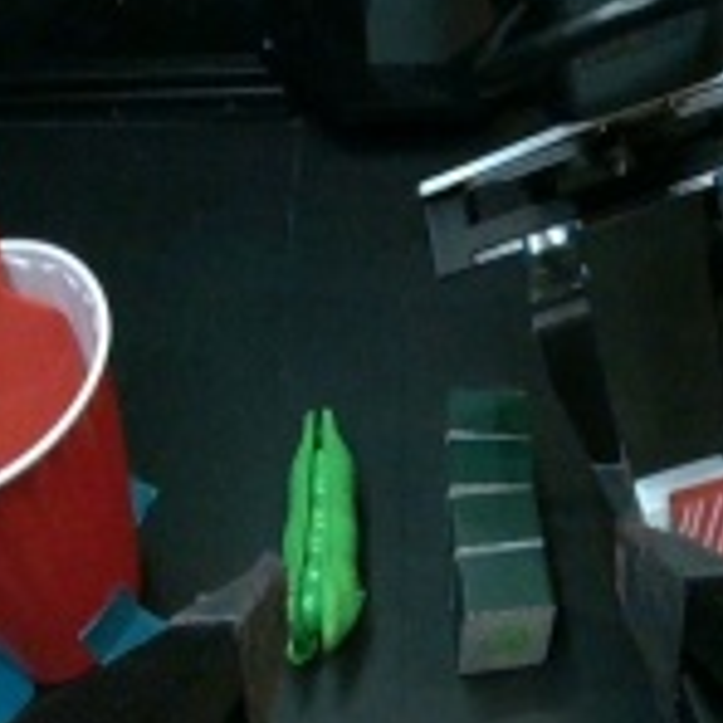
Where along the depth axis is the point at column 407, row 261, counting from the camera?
Around 17.8 in.
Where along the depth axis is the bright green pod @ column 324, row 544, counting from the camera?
Around 12.6 in.
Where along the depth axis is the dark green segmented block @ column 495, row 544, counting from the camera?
Around 12.0 in.
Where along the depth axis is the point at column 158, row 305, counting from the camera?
Around 17.6 in.
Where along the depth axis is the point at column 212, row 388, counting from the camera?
Around 16.1 in.
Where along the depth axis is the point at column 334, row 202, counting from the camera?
Around 19.1 in.
